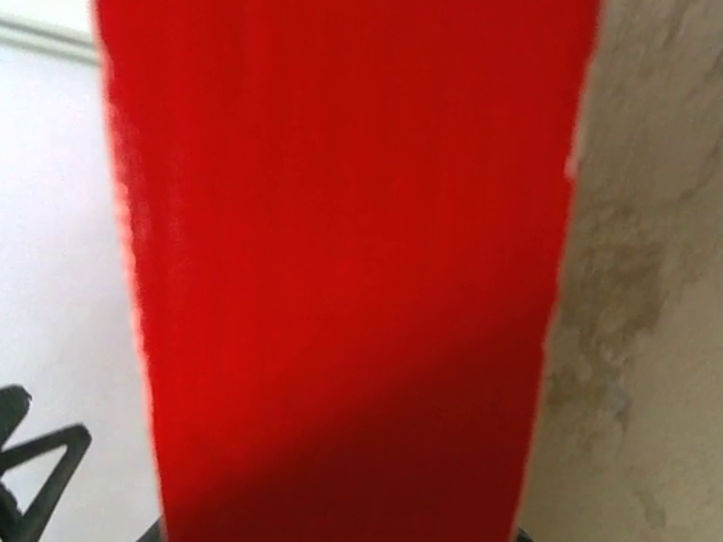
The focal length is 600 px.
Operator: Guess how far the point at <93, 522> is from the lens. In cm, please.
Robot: 65.7 centimetres
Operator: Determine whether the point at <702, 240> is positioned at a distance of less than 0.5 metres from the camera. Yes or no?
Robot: Yes
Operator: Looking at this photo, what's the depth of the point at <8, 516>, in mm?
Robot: 348 millimetres
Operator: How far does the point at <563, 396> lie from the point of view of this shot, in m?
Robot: 0.278 metres
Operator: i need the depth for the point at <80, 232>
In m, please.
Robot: 0.694 metres
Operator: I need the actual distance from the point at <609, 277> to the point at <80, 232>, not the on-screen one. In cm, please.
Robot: 62.0 centimetres
